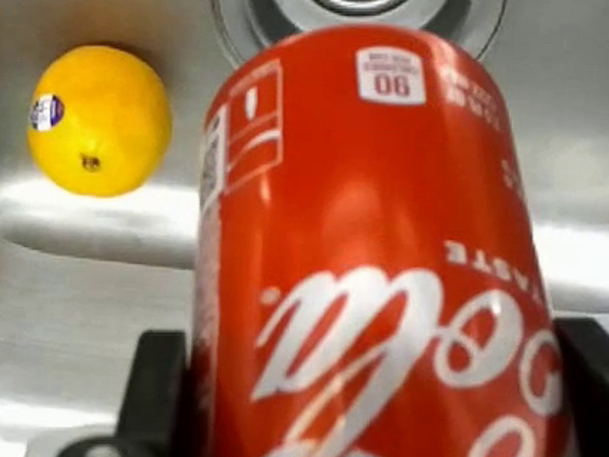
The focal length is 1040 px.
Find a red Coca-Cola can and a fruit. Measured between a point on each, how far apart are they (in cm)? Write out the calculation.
Red Coca-Cola can: at (375, 366), depth ≈ 13.2 cm
Fruit: at (97, 133), depth ≈ 40.6 cm
Offset in the image plane ≈ 8.5 cm
Depth offset = 40.6 - 13.2 = 27.4 cm
Straight-line distance = √(offset in the image plane² + depth offset²) = √(8.5² + 27.4²) = 28.7 cm
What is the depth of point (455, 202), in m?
0.148
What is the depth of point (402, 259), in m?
0.141
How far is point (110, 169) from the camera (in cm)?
41.1
